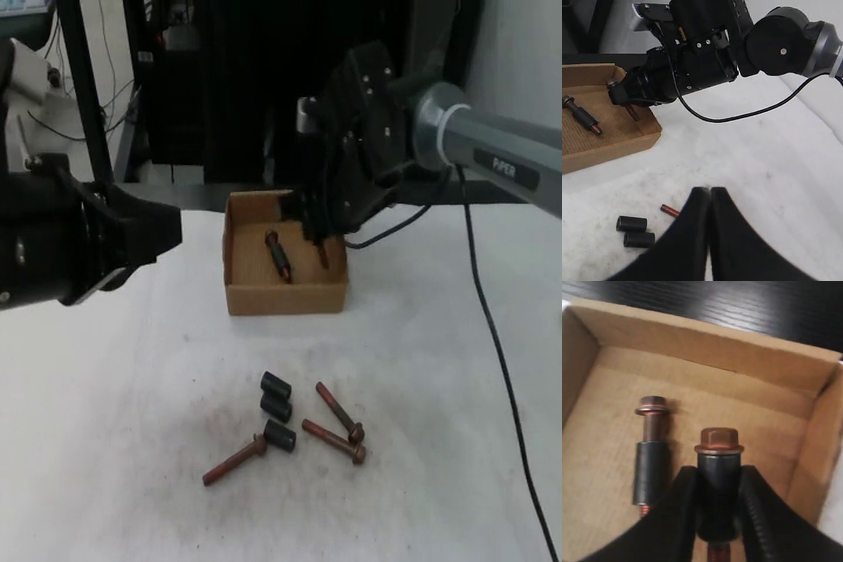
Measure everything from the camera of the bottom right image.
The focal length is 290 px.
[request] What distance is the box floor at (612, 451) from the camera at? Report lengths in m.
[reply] I'd say 0.188m.
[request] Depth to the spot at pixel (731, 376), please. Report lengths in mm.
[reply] It's roughly 184mm from the lens.
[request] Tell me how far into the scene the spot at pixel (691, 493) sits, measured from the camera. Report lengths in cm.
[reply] Approximately 9.7cm.
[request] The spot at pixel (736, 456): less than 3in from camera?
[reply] No.
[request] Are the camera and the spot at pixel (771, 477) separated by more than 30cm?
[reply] No.
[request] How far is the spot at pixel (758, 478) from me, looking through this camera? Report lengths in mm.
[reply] It's 104mm away.
